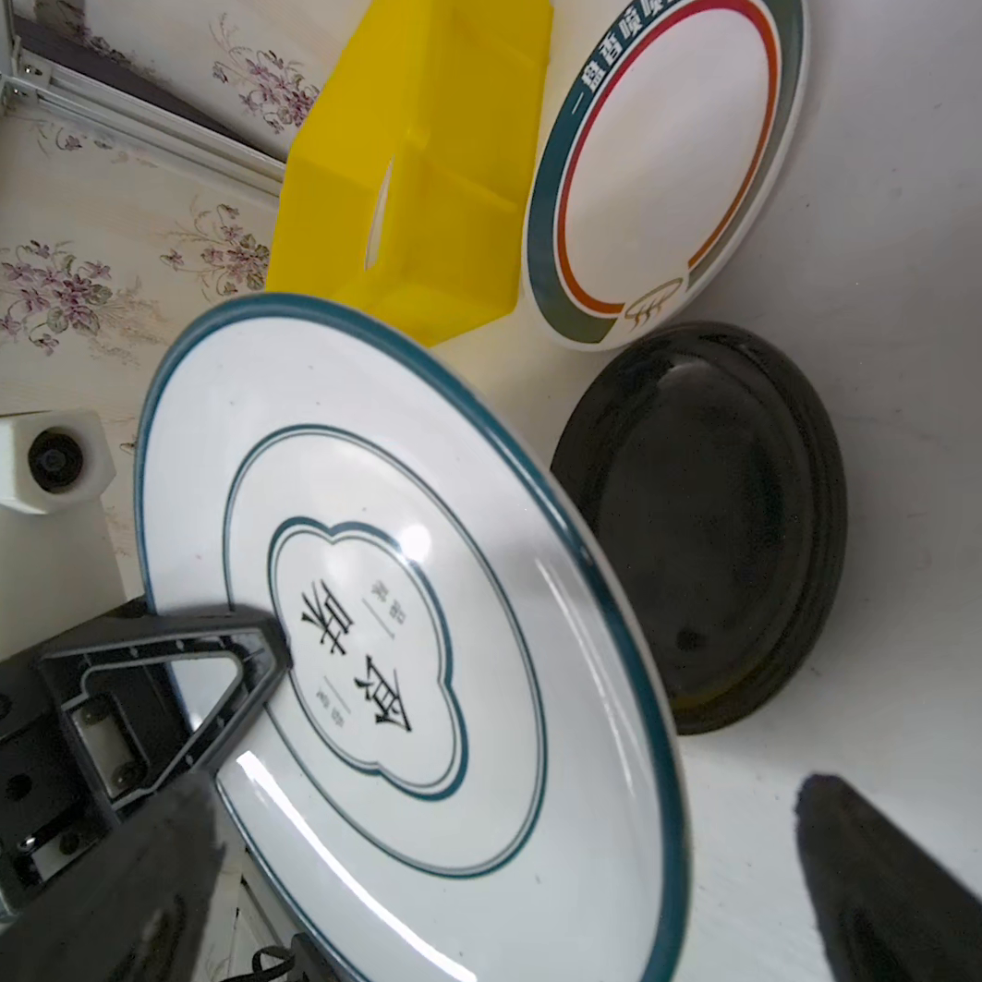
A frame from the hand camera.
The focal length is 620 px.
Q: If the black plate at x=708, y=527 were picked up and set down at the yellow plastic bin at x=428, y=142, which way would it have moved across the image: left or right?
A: Left.
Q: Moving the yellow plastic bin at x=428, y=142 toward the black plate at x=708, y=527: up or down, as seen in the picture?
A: Down.
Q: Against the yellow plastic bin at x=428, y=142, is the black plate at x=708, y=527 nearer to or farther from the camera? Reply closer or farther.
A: Closer.
